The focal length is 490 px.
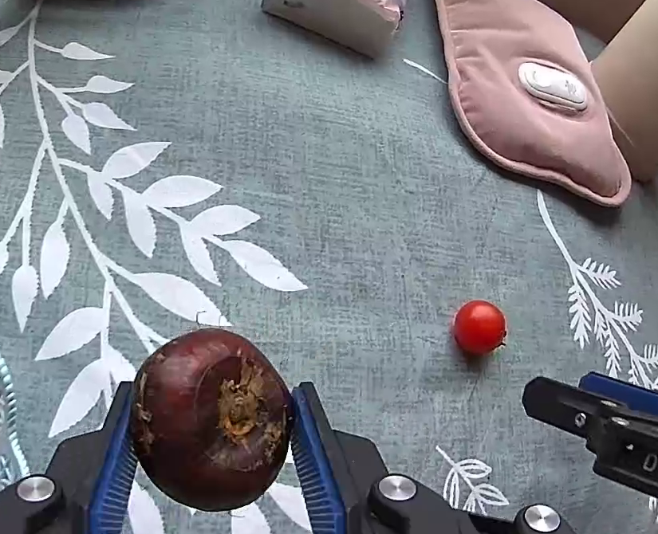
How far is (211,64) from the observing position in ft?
0.891

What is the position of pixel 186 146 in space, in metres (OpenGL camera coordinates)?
(-0.073, 0.064, -0.243)

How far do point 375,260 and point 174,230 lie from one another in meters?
0.103

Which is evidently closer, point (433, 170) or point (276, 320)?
point (276, 320)

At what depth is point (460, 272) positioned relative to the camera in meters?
0.273

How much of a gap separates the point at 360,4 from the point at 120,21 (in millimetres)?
159

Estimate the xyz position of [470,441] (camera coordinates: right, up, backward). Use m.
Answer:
(0.076, -0.088, -0.236)

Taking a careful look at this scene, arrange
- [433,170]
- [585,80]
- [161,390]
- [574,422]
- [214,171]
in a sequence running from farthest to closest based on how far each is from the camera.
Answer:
[585,80], [433,170], [214,171], [574,422], [161,390]

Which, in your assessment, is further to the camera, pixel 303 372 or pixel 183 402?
pixel 303 372

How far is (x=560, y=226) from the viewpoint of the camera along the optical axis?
317mm

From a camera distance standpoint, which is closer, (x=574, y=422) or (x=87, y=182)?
(x=574, y=422)

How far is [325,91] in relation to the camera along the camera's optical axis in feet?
0.952

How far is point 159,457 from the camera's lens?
0.304ft

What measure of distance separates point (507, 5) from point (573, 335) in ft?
0.883

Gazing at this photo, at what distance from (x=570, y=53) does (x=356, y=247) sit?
0.275m

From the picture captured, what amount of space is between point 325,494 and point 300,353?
0.467ft

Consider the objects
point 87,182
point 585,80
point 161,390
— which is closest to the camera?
point 161,390

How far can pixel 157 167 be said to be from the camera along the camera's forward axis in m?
0.234

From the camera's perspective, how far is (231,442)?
0.330 feet

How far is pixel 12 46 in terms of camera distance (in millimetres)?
232

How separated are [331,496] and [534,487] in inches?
8.45

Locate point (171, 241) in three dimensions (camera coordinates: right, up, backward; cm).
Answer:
(-7.3, 1.2, -22.2)

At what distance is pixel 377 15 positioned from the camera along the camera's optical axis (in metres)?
0.296
